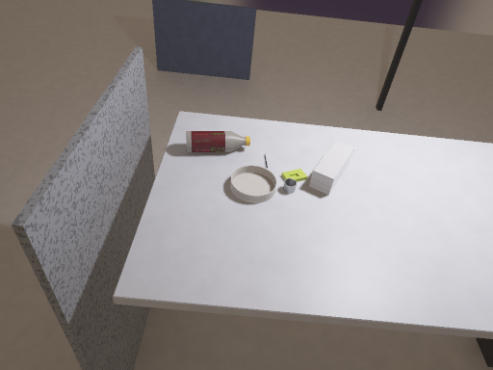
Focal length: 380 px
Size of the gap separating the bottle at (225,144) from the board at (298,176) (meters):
0.14
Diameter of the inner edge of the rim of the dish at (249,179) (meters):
0.13
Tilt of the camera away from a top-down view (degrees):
48
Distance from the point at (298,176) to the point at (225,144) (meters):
0.24
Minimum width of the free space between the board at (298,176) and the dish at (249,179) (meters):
0.04
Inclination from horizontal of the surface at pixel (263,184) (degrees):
0
